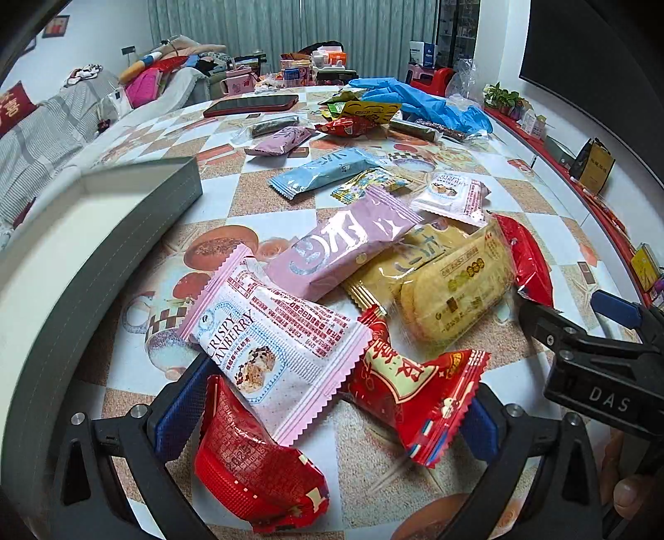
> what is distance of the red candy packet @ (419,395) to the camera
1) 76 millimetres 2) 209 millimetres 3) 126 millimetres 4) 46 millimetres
1) 76 millimetres
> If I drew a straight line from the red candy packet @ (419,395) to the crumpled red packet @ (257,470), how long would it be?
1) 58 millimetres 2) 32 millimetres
1) 58 millimetres
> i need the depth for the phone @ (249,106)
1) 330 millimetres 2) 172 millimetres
1) 330 millimetres
